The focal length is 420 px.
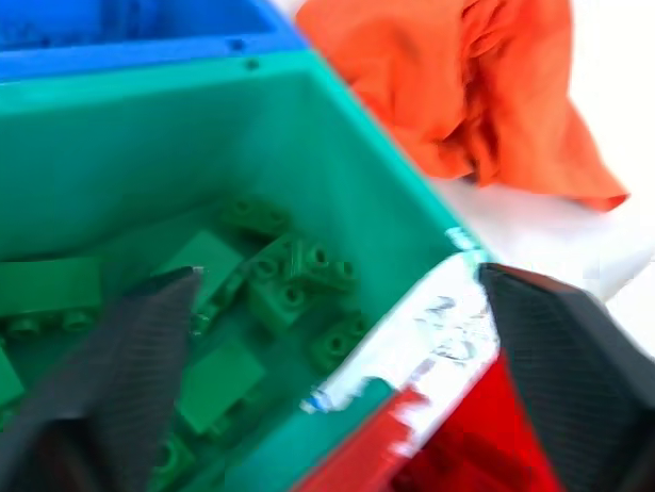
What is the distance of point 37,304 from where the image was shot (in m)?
0.136

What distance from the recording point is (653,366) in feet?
0.201

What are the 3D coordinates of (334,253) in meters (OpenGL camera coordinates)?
(0.003, -0.003, -0.191)

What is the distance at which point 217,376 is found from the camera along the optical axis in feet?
0.494

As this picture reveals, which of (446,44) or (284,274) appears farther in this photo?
(446,44)

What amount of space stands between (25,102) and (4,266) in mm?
61

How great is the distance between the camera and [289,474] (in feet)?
0.335

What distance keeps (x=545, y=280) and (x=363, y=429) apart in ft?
0.183

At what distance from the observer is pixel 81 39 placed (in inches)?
8.04

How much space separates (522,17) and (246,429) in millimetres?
311

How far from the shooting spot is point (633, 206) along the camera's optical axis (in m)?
0.402

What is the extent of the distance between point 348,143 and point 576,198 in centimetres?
28.9

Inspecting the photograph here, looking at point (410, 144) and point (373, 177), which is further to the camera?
point (410, 144)

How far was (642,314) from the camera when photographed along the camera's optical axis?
0.298m

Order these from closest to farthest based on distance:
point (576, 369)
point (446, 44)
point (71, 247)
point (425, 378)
point (576, 369) < point (425, 378) < point (71, 247) < point (446, 44)

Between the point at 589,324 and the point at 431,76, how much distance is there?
0.693 ft

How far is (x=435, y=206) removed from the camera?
152 mm

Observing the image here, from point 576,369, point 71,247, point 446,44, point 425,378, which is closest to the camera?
point 576,369

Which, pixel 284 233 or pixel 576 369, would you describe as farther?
pixel 284 233

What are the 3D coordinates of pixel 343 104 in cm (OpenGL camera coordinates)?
(0.6, 5.5, -16.2)

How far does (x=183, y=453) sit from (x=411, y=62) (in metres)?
0.225

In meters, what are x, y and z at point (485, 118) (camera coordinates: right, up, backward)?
(0.114, 0.093, -0.305)

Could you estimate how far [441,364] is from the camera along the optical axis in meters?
0.120
